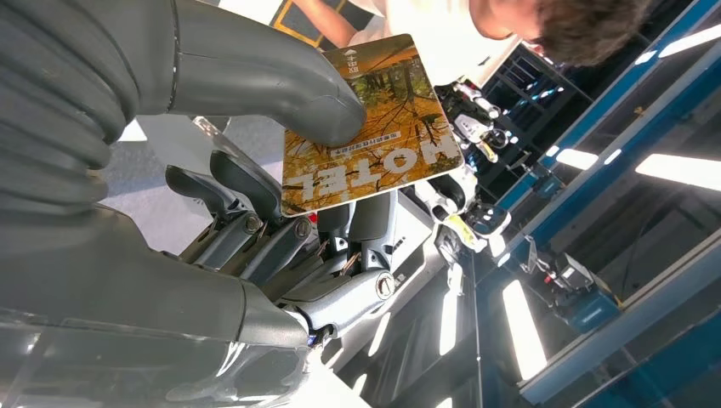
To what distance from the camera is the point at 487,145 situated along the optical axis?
171.69 inches

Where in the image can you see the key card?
[375, 127]

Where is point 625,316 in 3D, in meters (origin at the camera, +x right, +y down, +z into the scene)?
(1.500, 0.610, 2.046)

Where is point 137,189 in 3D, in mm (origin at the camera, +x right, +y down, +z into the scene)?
(-1211, -101, 1993)

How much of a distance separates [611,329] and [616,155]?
90.26 inches

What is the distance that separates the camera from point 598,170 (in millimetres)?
3768

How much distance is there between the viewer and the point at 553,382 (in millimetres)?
2264

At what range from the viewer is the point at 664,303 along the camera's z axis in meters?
1.958

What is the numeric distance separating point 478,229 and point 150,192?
1.912 metres

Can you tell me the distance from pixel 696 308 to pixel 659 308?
0.176 metres

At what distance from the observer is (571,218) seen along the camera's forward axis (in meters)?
4.001

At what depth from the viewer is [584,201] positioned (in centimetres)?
391.1

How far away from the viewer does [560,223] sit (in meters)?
4.056

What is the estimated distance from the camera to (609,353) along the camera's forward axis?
6.899ft
